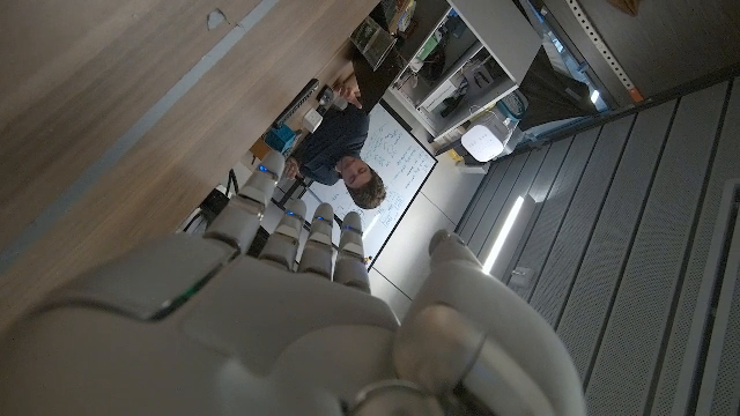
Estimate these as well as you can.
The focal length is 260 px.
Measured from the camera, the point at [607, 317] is 123.7 centimetres away.
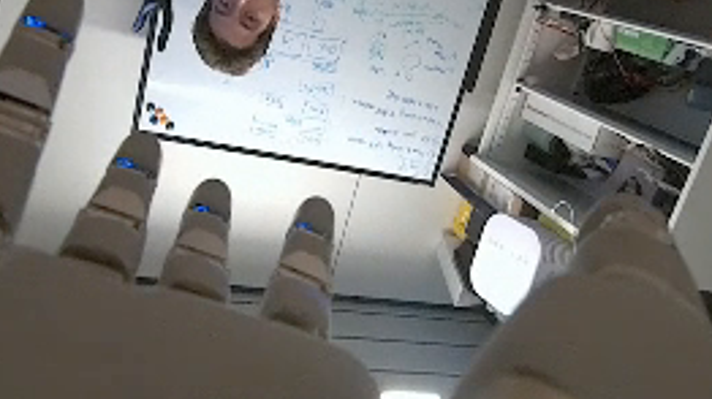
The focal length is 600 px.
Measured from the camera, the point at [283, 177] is 244.6 centimetres away.
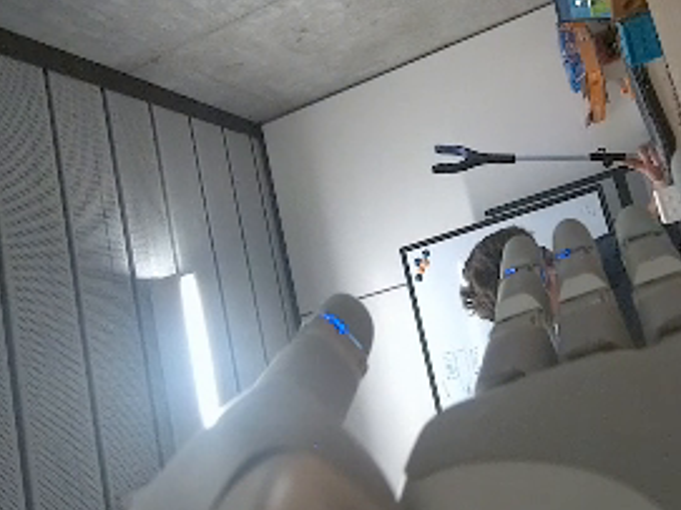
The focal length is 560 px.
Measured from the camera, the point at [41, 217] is 175.6 centimetres away.
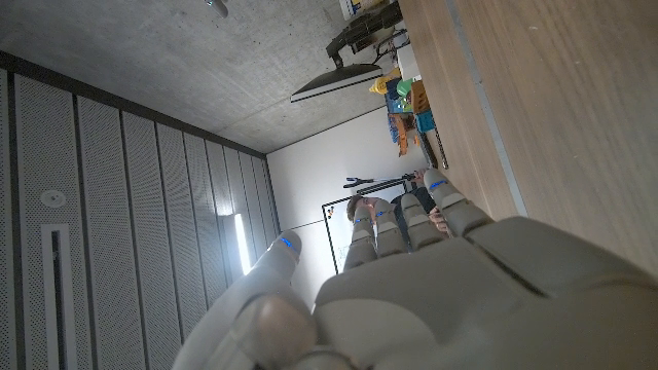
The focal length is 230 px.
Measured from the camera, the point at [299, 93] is 92.4 centimetres away.
